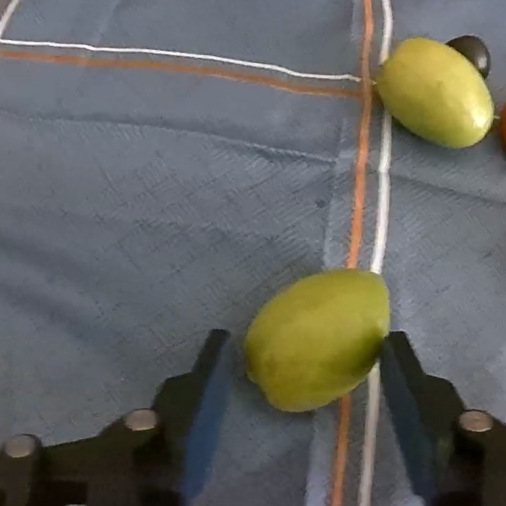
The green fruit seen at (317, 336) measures 2 inches across.
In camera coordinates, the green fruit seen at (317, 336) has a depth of 4 inches.
